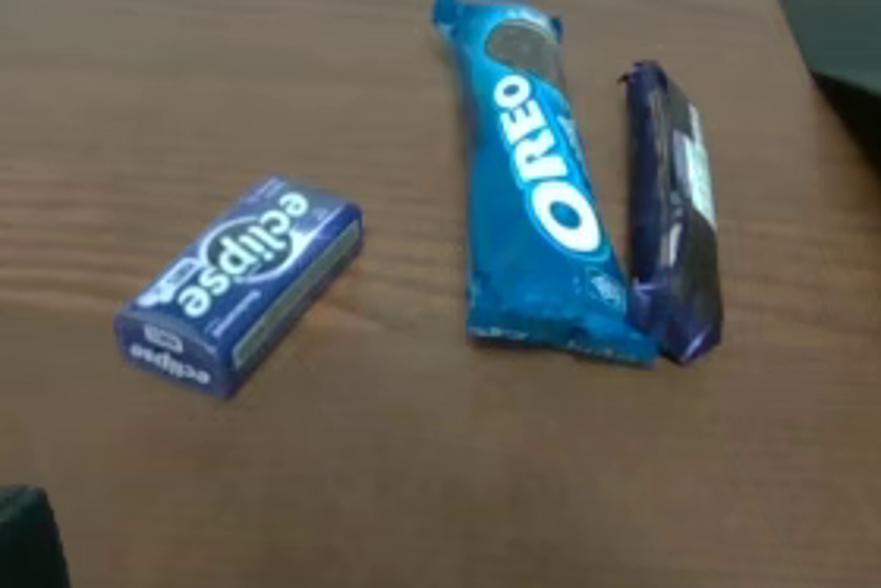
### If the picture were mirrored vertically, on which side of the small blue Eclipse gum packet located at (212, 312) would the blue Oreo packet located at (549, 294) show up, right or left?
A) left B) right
B

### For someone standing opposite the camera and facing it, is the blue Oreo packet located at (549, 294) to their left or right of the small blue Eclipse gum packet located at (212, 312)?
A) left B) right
A

